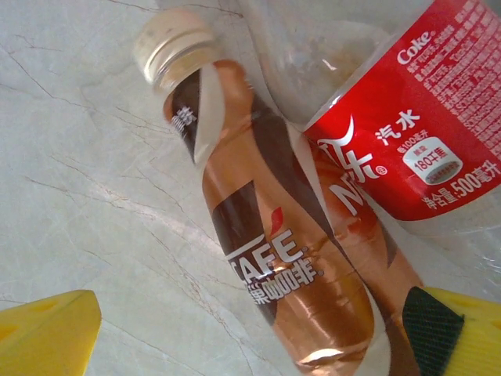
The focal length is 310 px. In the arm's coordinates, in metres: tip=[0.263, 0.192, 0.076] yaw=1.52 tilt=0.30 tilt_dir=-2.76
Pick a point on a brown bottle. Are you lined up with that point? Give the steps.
Brown bottle: at (329, 280)
Spot straight below the gripper: (255, 286)
Offset right in the image ~ 0.024 m
Offset up in the image ~ 0.004 m
Image right, in the arm's axes = (cos(yaw), sin(yaw)) = (cos(1.52), sin(1.52)) = (0.051, 0.999)
Image up, in the arm's axes = (-sin(yaw), cos(yaw)) = (-0.999, 0.051)
Move = offset right * image right + offset up * image up = 0.024 * (0.051, 0.999) + 0.004 * (-0.999, 0.051) = (-0.003, 0.024) m
Goal = tip + move = (0.263, 0.192) + (-0.003, 0.024) = (0.260, 0.216) m
Length of the move = sqrt((-0.003)**2 + 0.024**2) = 0.024 m
Lined up (within 0.02 m)? 0.024 >= 0.02, so no
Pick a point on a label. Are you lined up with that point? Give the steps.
Label: at (412, 133)
Spot straight below the gripper: (255, 286)
Offset right in the image ~ 0.043 m
Offset up in the image ~ 0.050 m
Image right, in the arm's axes = (cos(yaw), sin(yaw)) = (cos(1.52), sin(1.52)) = (0.051, 0.999)
Image up, in the arm's axes = (-sin(yaw), cos(yaw)) = (-0.999, 0.051)
Move = offset right * image right + offset up * image up = 0.043 * (0.051, 0.999) + 0.050 * (-0.999, 0.051) = (-0.048, 0.046) m
Goal = tip + move = (0.263, 0.192) + (-0.048, 0.046) = (0.215, 0.238) m
Length of the move = sqrt((-0.048)**2 + 0.046**2) = 0.066 m
Lined up (within 0.02 m)? 0.066 >= 0.02, so no
